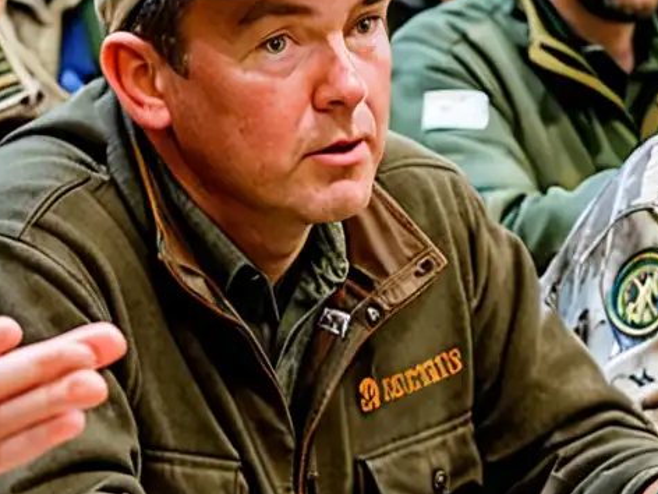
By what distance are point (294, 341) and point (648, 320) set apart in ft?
1.97

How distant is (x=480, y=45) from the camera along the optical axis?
4.70 metres

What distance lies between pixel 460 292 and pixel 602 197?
1.88 feet

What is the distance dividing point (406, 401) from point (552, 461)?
0.20 metres

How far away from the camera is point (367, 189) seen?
2.34m

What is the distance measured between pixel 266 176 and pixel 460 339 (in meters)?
0.36

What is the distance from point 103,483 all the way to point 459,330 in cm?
57

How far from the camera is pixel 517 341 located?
2569mm

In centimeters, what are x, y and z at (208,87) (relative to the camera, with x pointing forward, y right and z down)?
(232, -13, -18)

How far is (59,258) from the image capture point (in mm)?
2251

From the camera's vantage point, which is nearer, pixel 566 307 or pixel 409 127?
pixel 566 307

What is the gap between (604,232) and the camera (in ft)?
9.58

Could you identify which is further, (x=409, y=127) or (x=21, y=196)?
(x=409, y=127)

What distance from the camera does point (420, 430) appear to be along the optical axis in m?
2.48

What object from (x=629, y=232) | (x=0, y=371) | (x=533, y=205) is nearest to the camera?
(x=0, y=371)

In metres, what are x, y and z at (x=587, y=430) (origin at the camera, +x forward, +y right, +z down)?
(2.55, 0.31, 0.22)

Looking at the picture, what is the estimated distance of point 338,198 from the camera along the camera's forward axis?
2319 millimetres

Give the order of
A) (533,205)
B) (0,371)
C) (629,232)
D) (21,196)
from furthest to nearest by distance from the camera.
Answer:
(533,205) → (629,232) → (21,196) → (0,371)

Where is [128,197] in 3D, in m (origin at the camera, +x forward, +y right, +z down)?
(2.34, -0.22, -0.06)

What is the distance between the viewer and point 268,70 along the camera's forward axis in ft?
7.55

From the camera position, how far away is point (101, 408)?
219 cm

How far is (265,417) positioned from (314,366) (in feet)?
0.31

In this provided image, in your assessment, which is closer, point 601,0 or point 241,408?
point 241,408
